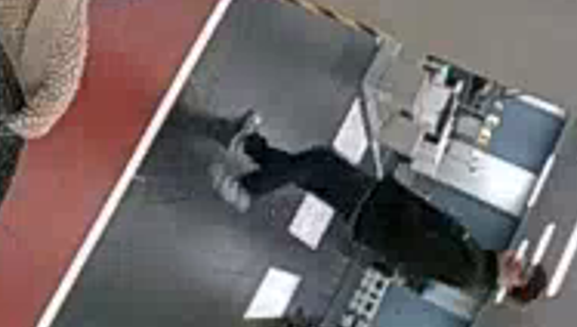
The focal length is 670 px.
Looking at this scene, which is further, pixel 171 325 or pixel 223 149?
pixel 171 325

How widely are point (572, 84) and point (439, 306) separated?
10508 millimetres

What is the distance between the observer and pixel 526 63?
2.402 m

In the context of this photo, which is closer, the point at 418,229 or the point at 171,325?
the point at 418,229

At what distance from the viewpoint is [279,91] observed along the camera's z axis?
4459 millimetres

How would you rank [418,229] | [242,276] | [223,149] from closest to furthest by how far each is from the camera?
[418,229]
[223,149]
[242,276]

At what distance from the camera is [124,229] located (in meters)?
3.204

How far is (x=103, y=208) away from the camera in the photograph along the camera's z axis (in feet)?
9.499

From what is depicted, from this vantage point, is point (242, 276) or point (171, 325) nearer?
point (171, 325)

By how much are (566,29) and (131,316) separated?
8.933 feet

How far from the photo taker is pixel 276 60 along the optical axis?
13.465 ft

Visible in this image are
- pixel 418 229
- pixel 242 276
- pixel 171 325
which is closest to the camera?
pixel 418 229

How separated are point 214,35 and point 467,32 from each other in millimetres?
1262

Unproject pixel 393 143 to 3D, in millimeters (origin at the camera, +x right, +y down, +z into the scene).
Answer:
(1308, -266, 8580)

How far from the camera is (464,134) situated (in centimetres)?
1212.5

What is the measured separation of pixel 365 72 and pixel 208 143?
3.358 m

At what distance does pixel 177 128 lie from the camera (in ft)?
10.611

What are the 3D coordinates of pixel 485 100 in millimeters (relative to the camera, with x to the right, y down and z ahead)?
(3390, -1111, 11759)

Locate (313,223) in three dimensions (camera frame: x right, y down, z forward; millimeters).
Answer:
(260, 664, 7611)

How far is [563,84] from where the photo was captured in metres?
2.429

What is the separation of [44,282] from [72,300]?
351 millimetres

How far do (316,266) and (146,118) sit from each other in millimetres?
6402

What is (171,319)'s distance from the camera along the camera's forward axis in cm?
445.4
